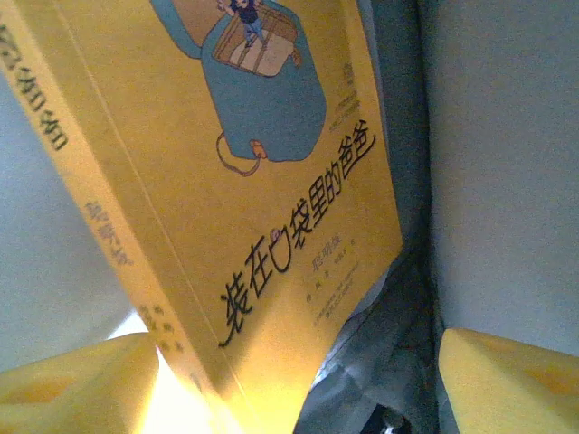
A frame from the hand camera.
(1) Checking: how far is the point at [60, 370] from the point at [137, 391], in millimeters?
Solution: 19 mm
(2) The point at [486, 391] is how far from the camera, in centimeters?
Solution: 7.3 cm
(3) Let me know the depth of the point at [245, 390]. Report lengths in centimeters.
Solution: 10.7 cm
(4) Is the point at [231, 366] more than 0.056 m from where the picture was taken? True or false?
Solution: true
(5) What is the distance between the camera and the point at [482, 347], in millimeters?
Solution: 77 mm
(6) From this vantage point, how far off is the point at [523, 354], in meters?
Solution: 0.074 m
